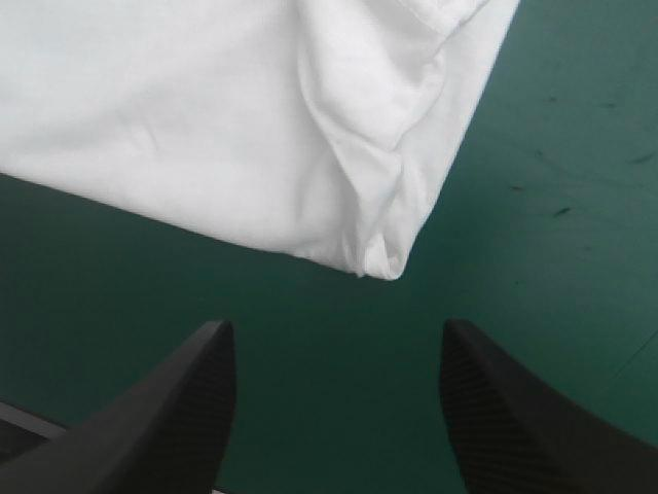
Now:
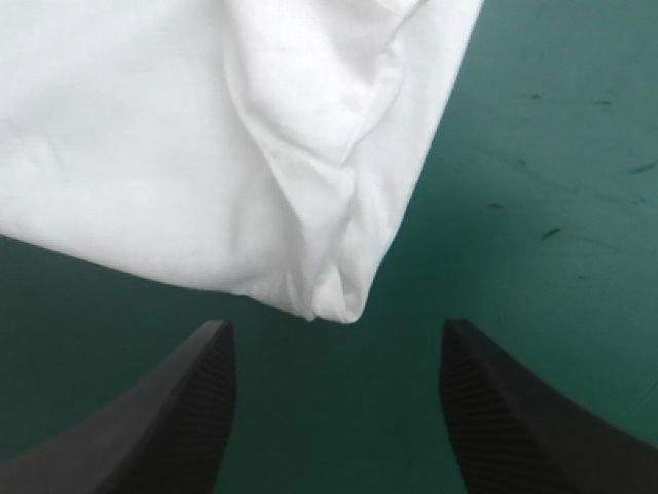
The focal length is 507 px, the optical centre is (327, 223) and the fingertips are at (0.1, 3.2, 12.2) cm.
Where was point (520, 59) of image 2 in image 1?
[540, 69]
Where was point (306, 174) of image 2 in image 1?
[363, 157]
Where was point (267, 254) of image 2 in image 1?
[326, 221]
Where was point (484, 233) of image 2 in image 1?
[505, 210]
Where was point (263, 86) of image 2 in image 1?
[333, 87]
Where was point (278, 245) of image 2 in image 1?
[335, 214]
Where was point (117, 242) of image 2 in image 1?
[202, 211]
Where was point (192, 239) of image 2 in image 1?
[264, 209]
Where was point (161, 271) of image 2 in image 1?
[238, 234]
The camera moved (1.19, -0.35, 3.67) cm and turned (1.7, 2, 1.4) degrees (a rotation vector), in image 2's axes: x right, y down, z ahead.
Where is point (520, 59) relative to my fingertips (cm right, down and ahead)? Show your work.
In image 1: (540, 69)
Lens distortion: small
Without the rotation = (540, 69) rotated by (-1.7, -2, -1.4) degrees = (514, 82)
Shift in y = 82 - 59 = 23 px
Pixels from centre = 82 - 223 = -141 px
Depth = (focal length * move down - pixels from centre * move ahead) / shift = (507 * (-0.35) - (-141) * 3.67) / 23 = (-177.45 - (-517.47)) / 23 = 340.02 / 23 = 14.8 cm
Right of the camera = (x - centre x) * depth / focal length = (520 - 327) * 14.8 / 507 = 5.6 cm
Down from the camera = (y - centre y) * depth / focal length = (59 - 223) * 14.8 / 507 = -4.8 cm
Offset = (right, down, depth) - fingertips = (5.6, -4.8, 14.8) - (0.1, 3.2, 12.2) = (5.5, -8.0, 2.6) cm
Is that point where the fingertips would close? no
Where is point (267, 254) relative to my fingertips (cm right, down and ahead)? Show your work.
In image 1: (326, 221)
Lens distortion: small
Without the rotation = (326, 221) rotated by (-1.7, -2, -1.4) degrees = (308, 236)
Shift in x = 308 - 267 = 41 px
Pixels from centre = 308 - 327 = -19 px
Depth = (focal length * move right - pixels from centre * move ahead) / shift = (507 * 1.19 - (-19) * 3.67) / 41 = (603.33 - (-69.73)) / 41 = 673.06 / 41 = 16.4 cm
Right of the camera = (x - centre x) * depth / focal length = (267 - 327) * 16.4 / 507 = -1.9 cm
Down from the camera = (y - centre y) * depth / focal length = (254 - 223) * 16.4 / 507 = 1.0 cm
Offset = (right, down, depth) - fingertips = (-1.9, 1.0, 16.4) - (0.1, 3.2, 12.2) = (-2.0, -2.2, 4.2) cm
Is that point where the fingertips would close? no
